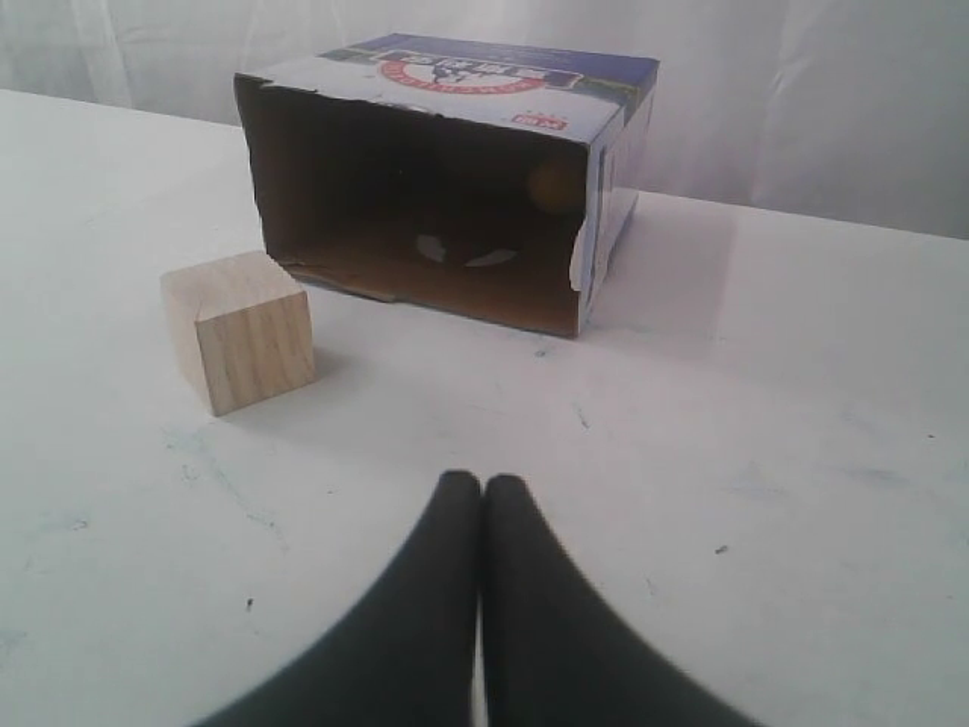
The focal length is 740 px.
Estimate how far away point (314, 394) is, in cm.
42.6
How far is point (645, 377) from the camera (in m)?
0.45
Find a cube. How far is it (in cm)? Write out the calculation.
Pixel: (236, 311)
Edges: (225, 260), (259, 401)
Size in the image = sqrt((259 - 225)^2 + (401 - 260)^2) = 145 px
Physical size: about 8.2 cm
Depth = focal length * physical size / size in the image = 740 * 8.2 / 145 = 41.8 cm
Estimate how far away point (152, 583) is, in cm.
31.4
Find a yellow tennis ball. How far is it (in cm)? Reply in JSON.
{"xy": [550, 174], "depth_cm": 64.9}
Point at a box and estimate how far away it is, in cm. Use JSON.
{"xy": [451, 174], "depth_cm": 68.7}
